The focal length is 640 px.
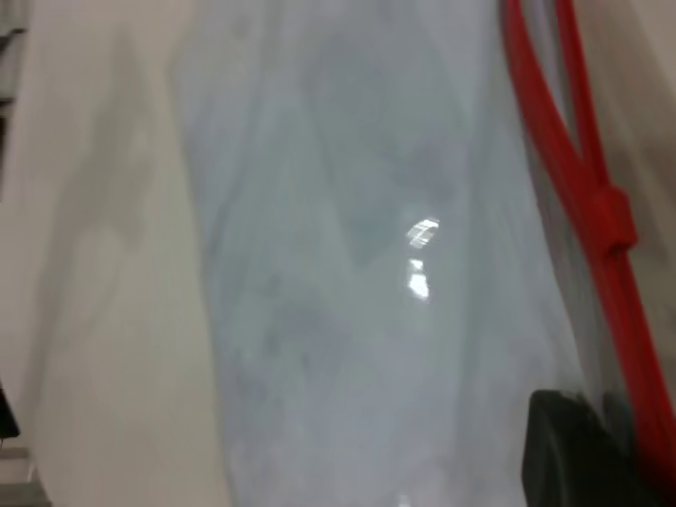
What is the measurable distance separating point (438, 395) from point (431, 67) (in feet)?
0.364

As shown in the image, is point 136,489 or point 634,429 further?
point 136,489

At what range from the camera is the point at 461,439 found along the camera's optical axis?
19.8 cm

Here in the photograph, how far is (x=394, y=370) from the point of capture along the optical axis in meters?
0.223

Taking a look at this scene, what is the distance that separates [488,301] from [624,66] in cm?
7.4

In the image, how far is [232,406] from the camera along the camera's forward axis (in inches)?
12.04

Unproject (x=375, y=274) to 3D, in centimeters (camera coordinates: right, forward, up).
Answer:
(1.6, 23.5, -0.6)

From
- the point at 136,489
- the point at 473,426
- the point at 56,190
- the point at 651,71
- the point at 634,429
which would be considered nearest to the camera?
the point at 634,429

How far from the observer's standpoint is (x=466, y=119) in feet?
0.679

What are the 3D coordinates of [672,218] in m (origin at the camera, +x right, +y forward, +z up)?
(0.081, 0.154, 0.010)

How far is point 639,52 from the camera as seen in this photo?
0.164 m

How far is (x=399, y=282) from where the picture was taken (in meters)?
0.225

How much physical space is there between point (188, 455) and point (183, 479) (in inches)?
0.52

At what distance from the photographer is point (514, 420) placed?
0.604 feet

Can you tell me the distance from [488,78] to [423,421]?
0.366 ft

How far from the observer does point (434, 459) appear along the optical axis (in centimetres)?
20.6

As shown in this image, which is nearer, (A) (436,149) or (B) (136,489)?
(A) (436,149)
